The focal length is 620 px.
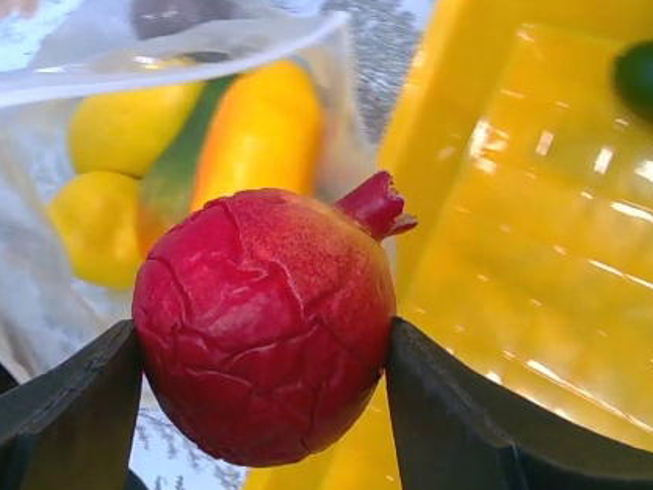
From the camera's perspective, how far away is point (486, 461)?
3.26 inches

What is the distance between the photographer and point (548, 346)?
278 millimetres

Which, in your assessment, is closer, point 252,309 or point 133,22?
point 252,309

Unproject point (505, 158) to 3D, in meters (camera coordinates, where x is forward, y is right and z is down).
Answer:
(0.291, 0.081, -0.040)

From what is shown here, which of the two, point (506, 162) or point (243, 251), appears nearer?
point (243, 251)

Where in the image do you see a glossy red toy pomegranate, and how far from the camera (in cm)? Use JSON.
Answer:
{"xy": [263, 320], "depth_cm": 12.2}

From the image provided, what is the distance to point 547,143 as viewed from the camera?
0.28 metres

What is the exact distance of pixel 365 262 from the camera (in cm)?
13.6

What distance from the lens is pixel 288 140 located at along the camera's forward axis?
0.28 m

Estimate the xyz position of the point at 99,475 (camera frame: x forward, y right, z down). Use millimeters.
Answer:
(105, -40, 41)

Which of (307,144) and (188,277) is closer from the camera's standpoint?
(188,277)

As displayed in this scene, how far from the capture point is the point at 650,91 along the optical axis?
23.8 cm

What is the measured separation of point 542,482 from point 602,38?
25.1cm

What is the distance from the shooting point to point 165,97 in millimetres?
340

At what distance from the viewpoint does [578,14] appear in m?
0.26

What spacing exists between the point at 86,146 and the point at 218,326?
0.913 feet

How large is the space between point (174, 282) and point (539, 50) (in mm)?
224

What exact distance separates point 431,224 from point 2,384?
1.275ft
